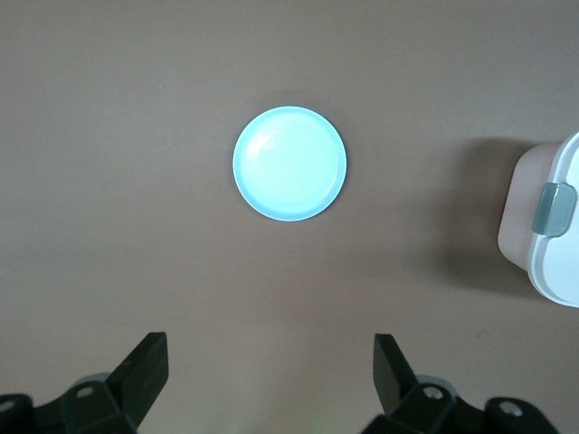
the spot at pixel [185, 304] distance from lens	64 cm
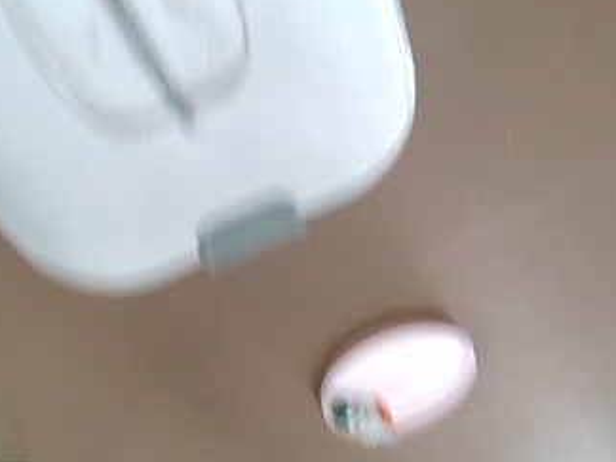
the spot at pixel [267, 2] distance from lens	34 cm
